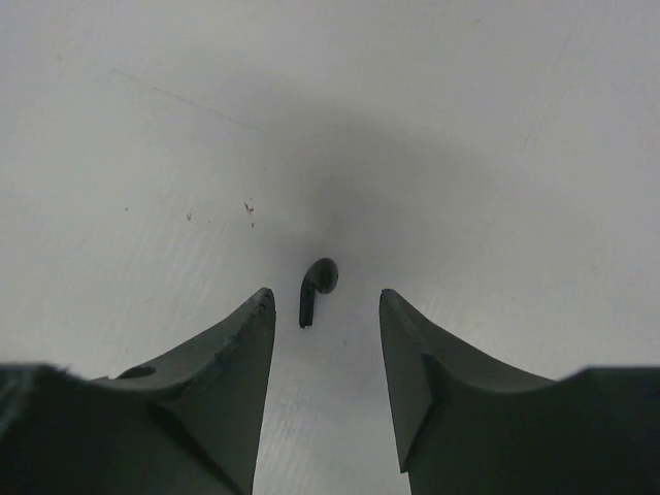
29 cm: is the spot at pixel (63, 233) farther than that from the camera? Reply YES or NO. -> NO
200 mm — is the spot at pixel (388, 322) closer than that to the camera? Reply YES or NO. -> YES
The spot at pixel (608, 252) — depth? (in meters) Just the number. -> 0.177
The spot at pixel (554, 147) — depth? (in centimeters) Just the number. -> 17.9
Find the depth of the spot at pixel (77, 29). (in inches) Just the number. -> 7.3
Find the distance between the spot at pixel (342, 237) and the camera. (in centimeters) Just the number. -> 18.1
